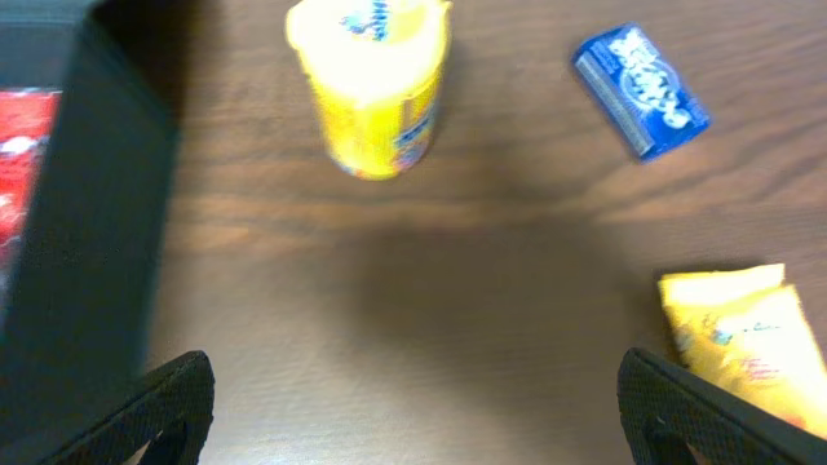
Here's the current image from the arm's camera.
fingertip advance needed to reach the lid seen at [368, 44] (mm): 91
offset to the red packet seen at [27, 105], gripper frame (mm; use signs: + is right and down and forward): -173, -45, 121
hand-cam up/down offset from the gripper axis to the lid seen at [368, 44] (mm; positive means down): -70
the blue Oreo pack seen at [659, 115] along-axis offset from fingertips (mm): 161
